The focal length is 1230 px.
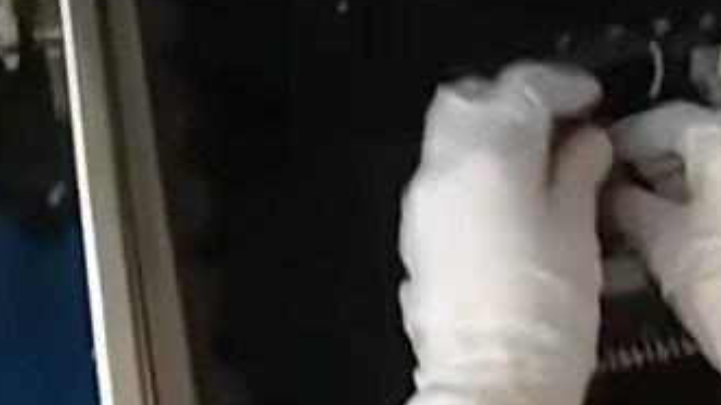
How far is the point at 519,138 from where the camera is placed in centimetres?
39.9

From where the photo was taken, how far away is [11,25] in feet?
1.70

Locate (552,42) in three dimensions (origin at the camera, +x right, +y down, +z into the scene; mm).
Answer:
(105, -87, 665)

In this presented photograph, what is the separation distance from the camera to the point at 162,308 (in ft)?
1.28

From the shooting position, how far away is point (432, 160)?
1.350 ft

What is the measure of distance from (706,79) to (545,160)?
215 mm

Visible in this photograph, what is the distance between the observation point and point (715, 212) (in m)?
0.41

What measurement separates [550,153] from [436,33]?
259 millimetres

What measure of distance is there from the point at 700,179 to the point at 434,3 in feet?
0.88

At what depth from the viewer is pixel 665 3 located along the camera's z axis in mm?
654

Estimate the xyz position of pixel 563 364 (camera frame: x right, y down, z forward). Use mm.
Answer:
(62, 50, 379)

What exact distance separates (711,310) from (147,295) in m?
0.18

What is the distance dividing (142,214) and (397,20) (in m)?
0.29

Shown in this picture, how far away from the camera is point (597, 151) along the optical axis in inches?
17.06

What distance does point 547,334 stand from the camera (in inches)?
14.97

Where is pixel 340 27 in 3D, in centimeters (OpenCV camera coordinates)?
(-1.0, -9.3, 64.9)

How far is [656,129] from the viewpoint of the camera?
44.7 cm
